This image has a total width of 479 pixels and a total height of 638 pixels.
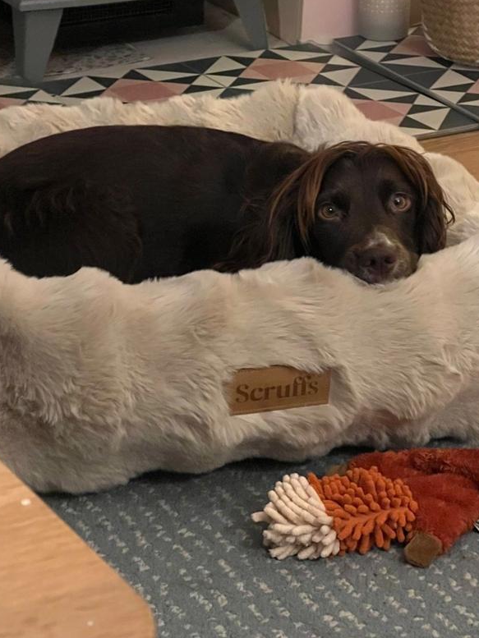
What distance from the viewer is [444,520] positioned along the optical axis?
1.50 metres

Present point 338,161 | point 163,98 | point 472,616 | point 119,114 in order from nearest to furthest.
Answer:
1. point 472,616
2. point 338,161
3. point 119,114
4. point 163,98

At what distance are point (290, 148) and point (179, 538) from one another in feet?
2.32

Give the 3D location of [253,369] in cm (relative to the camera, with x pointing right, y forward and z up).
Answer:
(2, 155, -7)

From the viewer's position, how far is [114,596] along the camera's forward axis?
35 cm

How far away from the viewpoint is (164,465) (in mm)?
1606

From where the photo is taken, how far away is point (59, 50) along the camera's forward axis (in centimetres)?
355

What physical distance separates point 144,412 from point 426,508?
15.2 inches

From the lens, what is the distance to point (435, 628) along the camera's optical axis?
1.37 m

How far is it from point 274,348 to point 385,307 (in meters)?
0.17

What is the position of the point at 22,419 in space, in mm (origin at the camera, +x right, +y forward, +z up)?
(-281, 1504, -130)

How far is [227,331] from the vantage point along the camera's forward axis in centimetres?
153

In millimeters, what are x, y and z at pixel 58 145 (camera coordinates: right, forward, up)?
(-291, 1871, 279)

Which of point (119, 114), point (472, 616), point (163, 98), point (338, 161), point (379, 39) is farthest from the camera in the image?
point (379, 39)

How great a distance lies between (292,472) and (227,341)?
0.24m

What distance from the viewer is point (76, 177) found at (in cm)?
180

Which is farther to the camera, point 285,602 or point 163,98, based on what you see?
point 163,98

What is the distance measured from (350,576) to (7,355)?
0.51 meters

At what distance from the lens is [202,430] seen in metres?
1.54

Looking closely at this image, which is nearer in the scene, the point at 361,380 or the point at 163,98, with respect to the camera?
the point at 361,380

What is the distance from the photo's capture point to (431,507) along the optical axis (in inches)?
59.3

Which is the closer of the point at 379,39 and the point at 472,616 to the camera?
the point at 472,616

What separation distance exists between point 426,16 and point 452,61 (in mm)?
158
